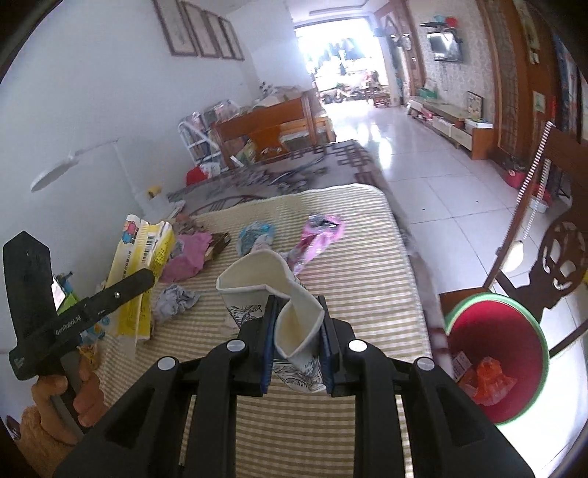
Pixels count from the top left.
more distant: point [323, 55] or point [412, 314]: point [323, 55]
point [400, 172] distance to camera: 1.89 m
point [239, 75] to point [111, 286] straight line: 2.99 m
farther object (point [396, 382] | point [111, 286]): point [111, 286]
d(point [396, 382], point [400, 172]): 2.20 m
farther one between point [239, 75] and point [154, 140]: point [239, 75]
